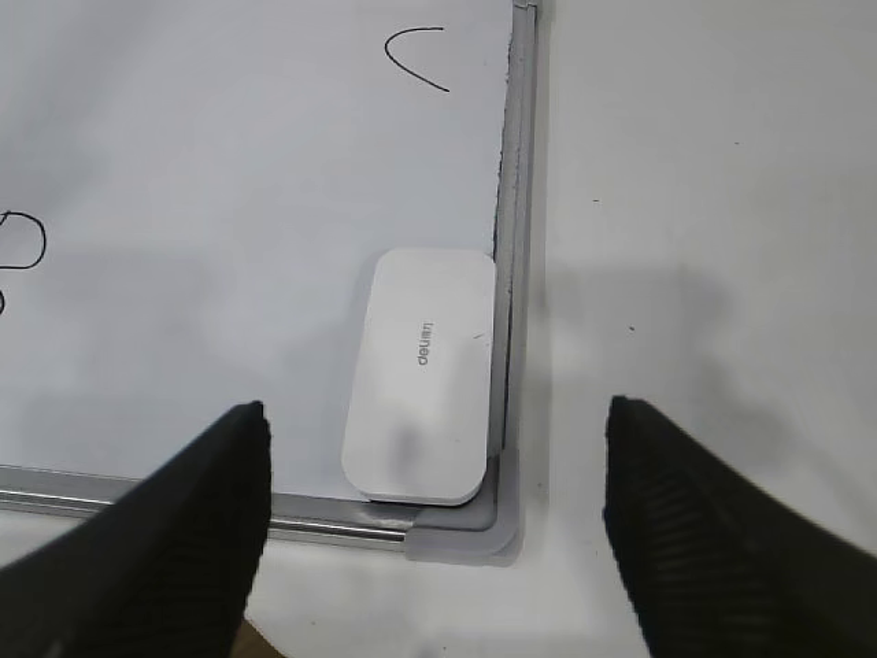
> From where this photo was taken, how far away is the white eraser?
a. 0.11 metres b. 0.31 metres c. 0.52 metres d. 0.18 metres
b
> Can I get the width of the white eraser?
a. 0.04 metres b. 0.06 metres c. 0.11 metres
b
